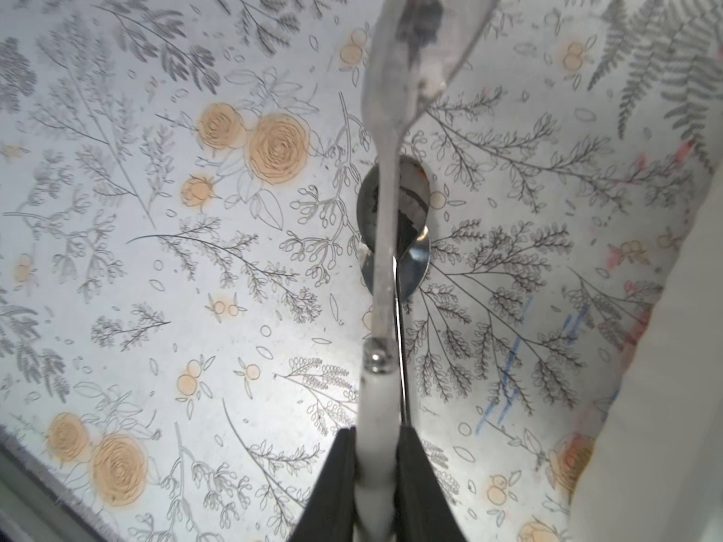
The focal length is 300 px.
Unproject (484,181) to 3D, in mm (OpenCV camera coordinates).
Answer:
(64, -43, 154)

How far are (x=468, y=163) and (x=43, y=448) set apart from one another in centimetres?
30.2

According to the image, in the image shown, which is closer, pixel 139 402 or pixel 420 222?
pixel 420 222

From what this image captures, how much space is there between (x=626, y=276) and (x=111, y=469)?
301mm

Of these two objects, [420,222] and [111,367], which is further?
[111,367]

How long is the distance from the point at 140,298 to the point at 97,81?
13.7 centimetres

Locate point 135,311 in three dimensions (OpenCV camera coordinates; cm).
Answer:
(-13.7, 2.3, 19.2)

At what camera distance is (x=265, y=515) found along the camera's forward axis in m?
0.169

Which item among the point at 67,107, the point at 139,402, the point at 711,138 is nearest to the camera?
the point at 711,138

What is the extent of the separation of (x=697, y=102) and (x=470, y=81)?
10.6 cm

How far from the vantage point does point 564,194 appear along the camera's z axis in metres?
0.146

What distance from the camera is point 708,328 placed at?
3.79 inches

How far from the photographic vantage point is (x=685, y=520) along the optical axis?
0.077 m

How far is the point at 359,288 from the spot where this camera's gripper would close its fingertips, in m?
0.082

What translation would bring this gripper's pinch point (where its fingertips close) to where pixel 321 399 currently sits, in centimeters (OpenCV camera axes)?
(-2.7, 1.4, 7.1)

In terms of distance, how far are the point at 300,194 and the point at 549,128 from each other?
134 mm

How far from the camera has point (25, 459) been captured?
20.3 centimetres

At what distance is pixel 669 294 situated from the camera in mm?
124

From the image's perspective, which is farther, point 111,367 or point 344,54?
point 111,367

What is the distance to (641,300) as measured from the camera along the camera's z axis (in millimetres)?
137

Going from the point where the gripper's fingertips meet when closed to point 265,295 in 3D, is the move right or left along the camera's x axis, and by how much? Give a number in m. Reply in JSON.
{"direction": "left", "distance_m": 0.059}

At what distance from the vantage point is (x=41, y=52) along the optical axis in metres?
0.217

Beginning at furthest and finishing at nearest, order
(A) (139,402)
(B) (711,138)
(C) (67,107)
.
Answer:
(C) (67,107), (A) (139,402), (B) (711,138)

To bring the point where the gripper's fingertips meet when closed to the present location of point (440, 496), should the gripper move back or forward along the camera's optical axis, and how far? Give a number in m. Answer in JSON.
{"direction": "back", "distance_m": 0.028}

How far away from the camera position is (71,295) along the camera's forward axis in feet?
0.663

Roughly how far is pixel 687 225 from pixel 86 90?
13.88 inches

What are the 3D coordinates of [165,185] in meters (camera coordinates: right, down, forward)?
(-0.119, -0.049, 0.192)
